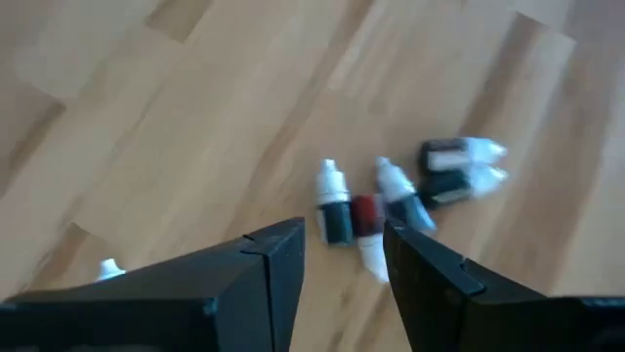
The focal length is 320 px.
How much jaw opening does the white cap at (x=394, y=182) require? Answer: Approximately 0.6in.
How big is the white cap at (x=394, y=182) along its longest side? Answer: Approximately 1.0in.
